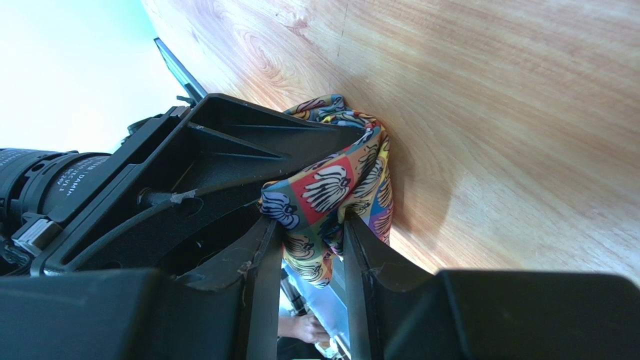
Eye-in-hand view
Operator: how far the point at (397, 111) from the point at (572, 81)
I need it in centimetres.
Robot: Around 6.4 cm, point to point.
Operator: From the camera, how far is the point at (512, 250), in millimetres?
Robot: Depth: 116 mm.
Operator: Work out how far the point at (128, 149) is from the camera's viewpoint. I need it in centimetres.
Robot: About 14.2 cm.
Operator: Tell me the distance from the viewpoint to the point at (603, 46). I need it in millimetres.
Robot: About 64 mm from the camera.
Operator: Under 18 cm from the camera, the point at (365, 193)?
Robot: Yes.
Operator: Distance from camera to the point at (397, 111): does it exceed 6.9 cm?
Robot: Yes.
